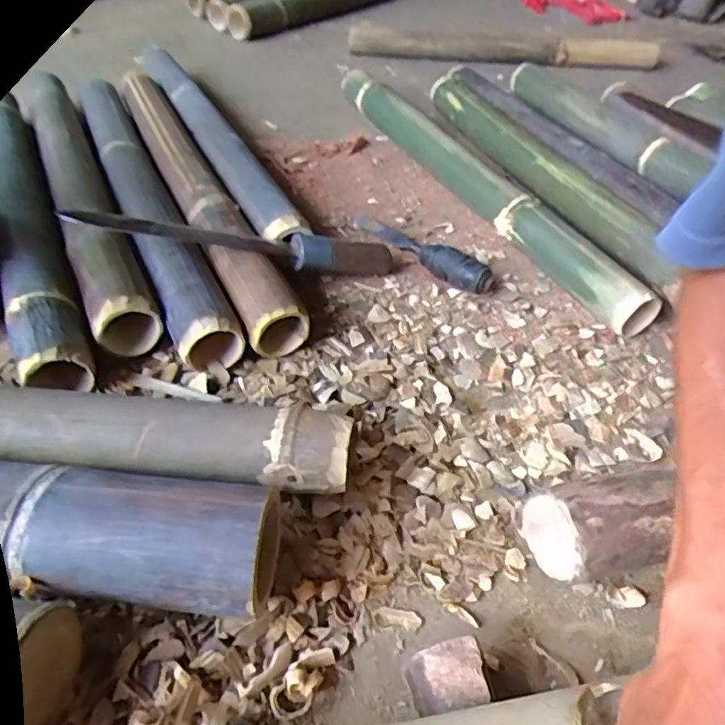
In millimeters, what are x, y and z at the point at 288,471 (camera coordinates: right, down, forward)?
(-51, 75, 390)

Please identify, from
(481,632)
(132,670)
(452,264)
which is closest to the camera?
(132,670)

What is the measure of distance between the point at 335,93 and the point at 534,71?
348mm

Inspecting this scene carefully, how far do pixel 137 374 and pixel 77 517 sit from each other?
0.644ft

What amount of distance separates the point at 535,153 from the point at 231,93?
0.569 m

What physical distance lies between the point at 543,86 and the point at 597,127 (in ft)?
0.532

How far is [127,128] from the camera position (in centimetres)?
78.4

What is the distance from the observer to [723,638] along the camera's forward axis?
21.1 cm

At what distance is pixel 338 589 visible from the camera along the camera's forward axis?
15.43 inches

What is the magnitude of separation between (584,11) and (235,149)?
1003 millimetres

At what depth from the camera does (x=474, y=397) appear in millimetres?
528

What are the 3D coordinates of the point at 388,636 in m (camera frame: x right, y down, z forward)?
(0.017, 0.184, 0.381)

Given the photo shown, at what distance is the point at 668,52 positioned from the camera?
3.664ft

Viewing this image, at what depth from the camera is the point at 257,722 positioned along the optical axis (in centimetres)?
33.0

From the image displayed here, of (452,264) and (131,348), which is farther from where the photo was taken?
(452,264)

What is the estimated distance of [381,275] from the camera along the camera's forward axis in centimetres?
62.3

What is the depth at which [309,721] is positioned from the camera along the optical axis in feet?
1.127

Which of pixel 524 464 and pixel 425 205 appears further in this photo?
pixel 425 205

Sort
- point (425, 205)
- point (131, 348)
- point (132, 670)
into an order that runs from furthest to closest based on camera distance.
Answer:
point (425, 205)
point (131, 348)
point (132, 670)

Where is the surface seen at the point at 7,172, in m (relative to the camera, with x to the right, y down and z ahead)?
(-0.417, -0.223, 0.668)

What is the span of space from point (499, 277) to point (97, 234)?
0.422 metres

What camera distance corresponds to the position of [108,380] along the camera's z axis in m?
0.495

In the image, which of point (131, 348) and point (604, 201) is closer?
point (131, 348)
